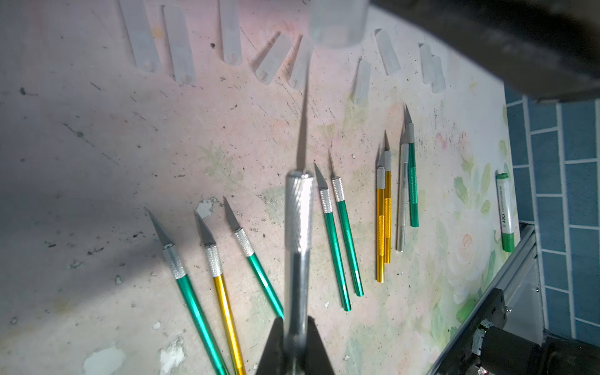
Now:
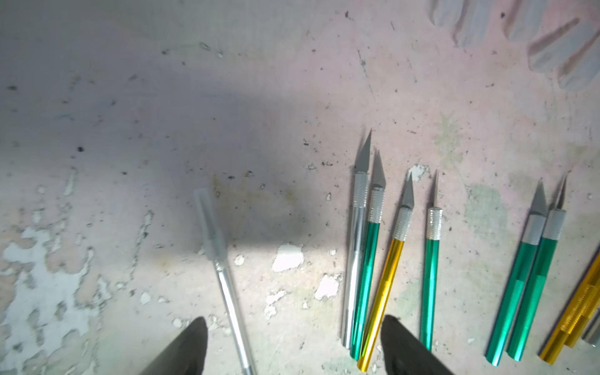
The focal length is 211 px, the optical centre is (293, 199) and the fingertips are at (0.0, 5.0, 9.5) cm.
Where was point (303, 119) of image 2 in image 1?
[31, 222]
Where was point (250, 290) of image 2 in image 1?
out of view
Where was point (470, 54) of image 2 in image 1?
[200, 87]
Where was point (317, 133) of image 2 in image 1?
[61, 227]
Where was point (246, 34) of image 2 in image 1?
out of view
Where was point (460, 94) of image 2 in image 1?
[210, 124]
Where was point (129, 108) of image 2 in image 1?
out of view
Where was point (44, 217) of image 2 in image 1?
out of view
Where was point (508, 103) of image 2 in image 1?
[257, 115]
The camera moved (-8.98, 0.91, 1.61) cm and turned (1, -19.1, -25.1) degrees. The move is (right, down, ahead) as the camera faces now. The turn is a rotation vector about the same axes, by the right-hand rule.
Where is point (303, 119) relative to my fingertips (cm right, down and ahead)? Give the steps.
Same point in image 1: (31, 222)
Lens distortion: small
With the camera's turn undone = (31, 222) rotated by (-1, 19.1, 25.1) degrees = (169, 148)
Shift in x = 169 - 303 = -134 px
Pixels from centre = 169 - 293 = -124 px
Depth = (focal length * move right - pixels from centre * move ahead) / shift = (211 * (-8.98) - (-124) * 1.61) / (-134) = (-1894.78 - (-199.64)) / (-134) = -1695.14 / (-134) = 12.7 cm
Right of the camera ≈ 0.6 cm
Down from the camera ≈ -4.5 cm
From the fingertips = (right, down, depth) - fingertips = (0.6, -4.5, 12.7) - (0.0, 5.0, 9.5) = (0.6, -9.5, 3.2) cm
Between the fingers? no
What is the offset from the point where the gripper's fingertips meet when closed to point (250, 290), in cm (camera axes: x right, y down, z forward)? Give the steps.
Same point in image 1: out of view, so can't triangulate
Depth ≈ 13.8 cm
Right of the camera ≈ -2.8 cm
Down from the camera ≈ 5.6 cm
From the fingertips = (right, down, depth) - fingertips = (-2.8, 5.6, 13.8) - (0.0, 5.0, 9.5) = (-2.8, 0.6, 4.3) cm
Between the fingers? no
